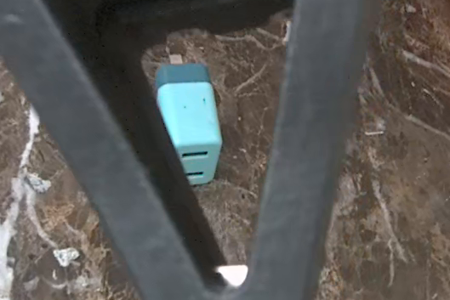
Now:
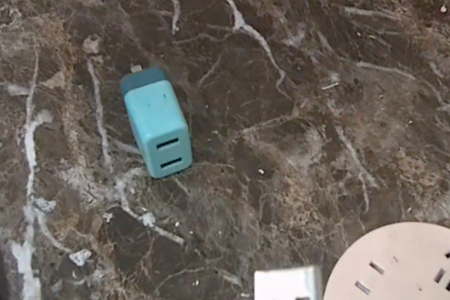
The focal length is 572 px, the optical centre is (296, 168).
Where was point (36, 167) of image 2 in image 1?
[36, 136]
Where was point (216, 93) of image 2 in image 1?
[252, 106]
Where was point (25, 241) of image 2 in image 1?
[6, 220]
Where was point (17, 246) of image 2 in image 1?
out of view
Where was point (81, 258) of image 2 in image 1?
[66, 258]
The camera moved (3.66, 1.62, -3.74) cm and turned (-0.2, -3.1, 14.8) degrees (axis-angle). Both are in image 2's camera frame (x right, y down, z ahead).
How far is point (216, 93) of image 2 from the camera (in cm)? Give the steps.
Match in image 1: (252, 106)
Lens distortion: small, but non-square pixels can throw off triangulation
Estimated depth ≈ 37.4 cm
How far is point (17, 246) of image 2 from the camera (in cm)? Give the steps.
Match in image 1: out of view, so can't triangulate
Estimated depth ≈ 30.7 cm
